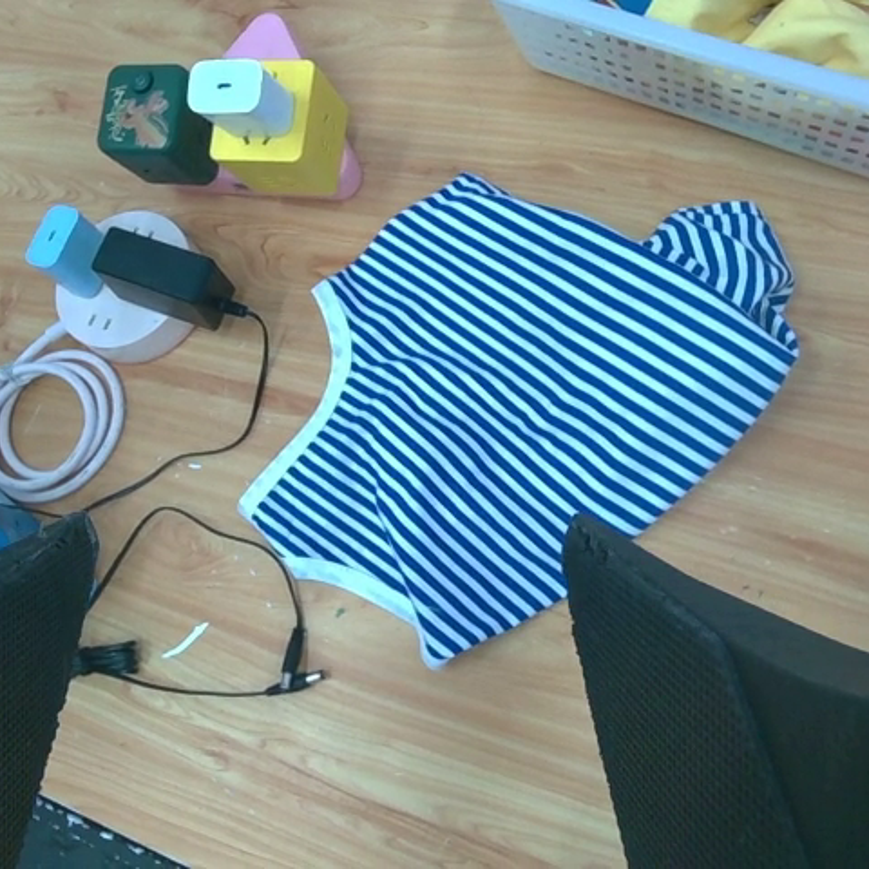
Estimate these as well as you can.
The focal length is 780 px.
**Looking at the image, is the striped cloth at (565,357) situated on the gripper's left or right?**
right

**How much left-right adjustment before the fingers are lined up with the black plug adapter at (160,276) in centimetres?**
left by 11

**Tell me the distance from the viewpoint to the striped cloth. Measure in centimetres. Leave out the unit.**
41

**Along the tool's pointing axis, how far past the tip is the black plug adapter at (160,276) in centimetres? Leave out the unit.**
28

